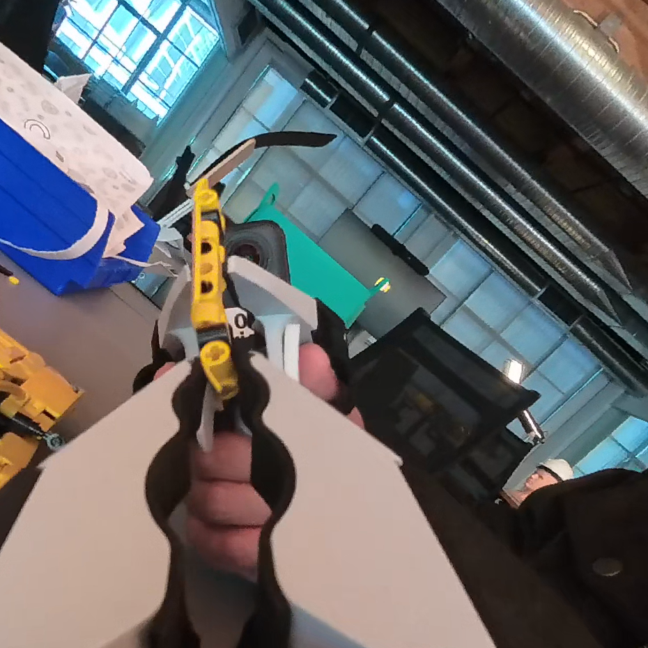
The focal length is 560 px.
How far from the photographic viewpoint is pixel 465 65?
5.490 meters

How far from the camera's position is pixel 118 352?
1.758 feet

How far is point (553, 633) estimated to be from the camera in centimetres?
6.9

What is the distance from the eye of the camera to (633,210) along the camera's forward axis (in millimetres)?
5367

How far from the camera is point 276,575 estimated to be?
2.79 inches

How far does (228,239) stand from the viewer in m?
0.323

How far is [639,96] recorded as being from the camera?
3654 mm
